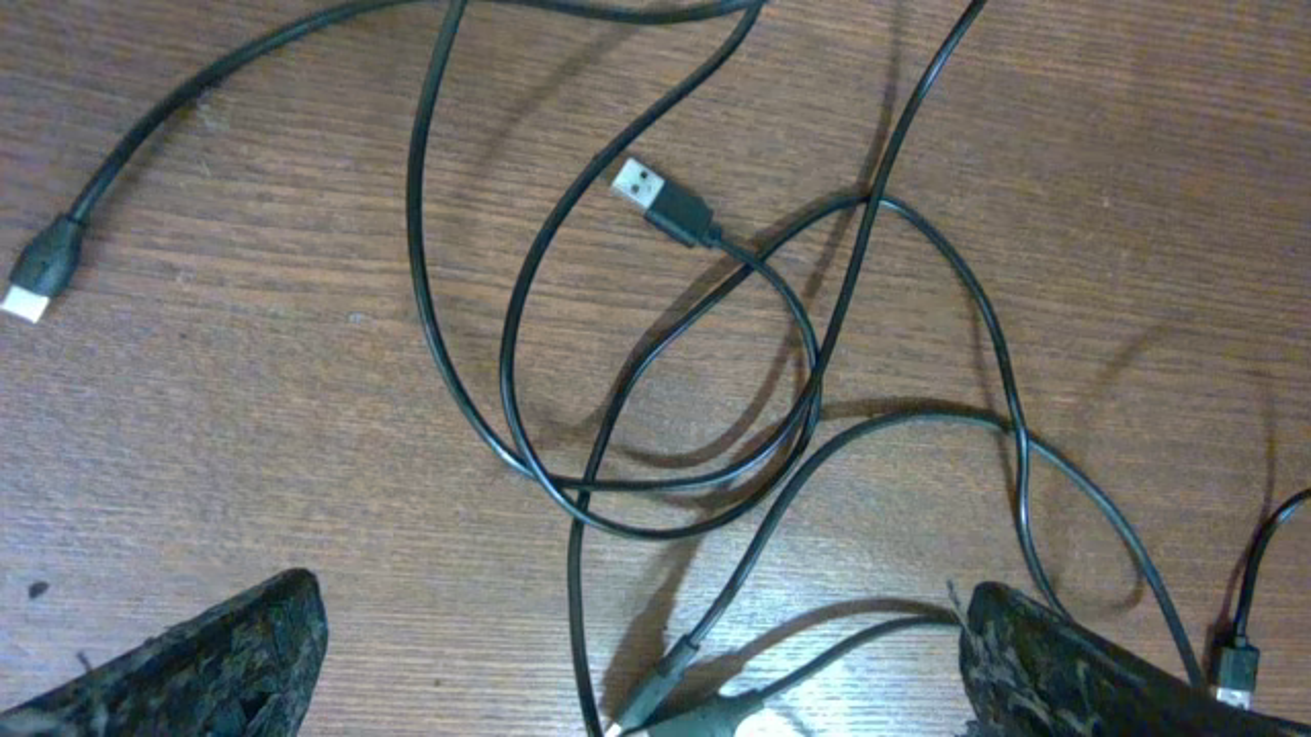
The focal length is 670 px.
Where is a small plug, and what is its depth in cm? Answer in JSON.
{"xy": [681, 213], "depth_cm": 19.6}
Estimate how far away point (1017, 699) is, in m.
0.08
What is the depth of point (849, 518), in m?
0.22
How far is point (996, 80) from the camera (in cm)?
22.1
